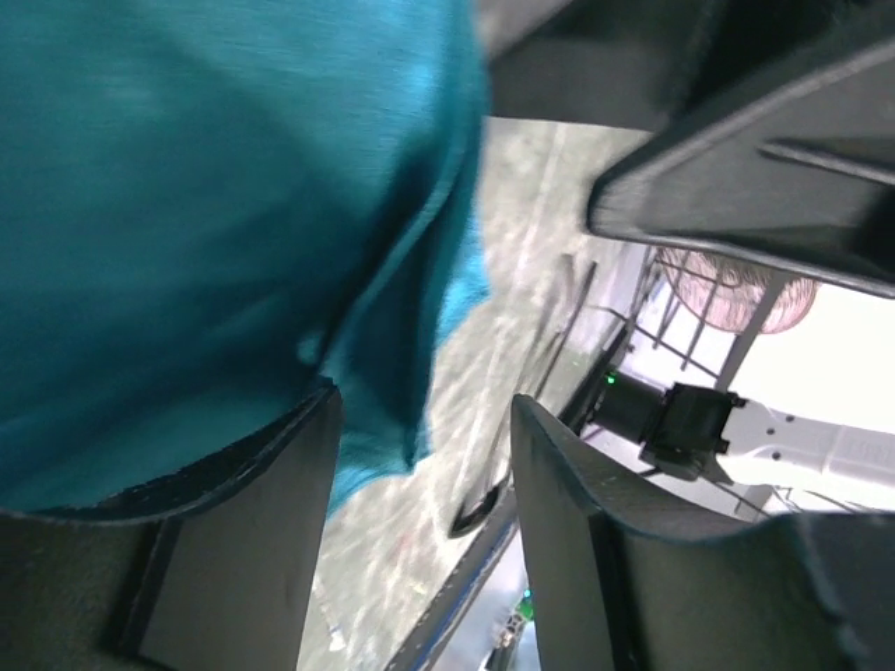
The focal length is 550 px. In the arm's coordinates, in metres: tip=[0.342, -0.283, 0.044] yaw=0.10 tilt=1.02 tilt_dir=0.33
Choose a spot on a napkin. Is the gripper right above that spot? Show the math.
Napkin: at (210, 210)
Where the gripper would land: (346, 366)
Error right in the picture ≈ -0.029 m
Error up in the picture ≈ 0.062 m
Picture right, in the arm's axes = (cos(yaw), sin(yaw)) = (cos(0.10), sin(0.10)) = (0.995, 0.100)
Picture up, in the arm's axes = (-sin(yaw), cos(yaw)) = (-0.100, 0.995)
Move = error right · picture right + error up · picture up = -0.029 · (0.995, 0.100) + 0.062 · (-0.100, 0.995) = (-0.035, 0.059) m
Target = tip + move = (0.342, -0.283) + (-0.035, 0.059) = (0.307, -0.224) m
Distance to move = √((-0.035)² + 0.059²) = 0.069 m
Lined up (within 0.02 m)? 0.069 ≥ 0.02, so no
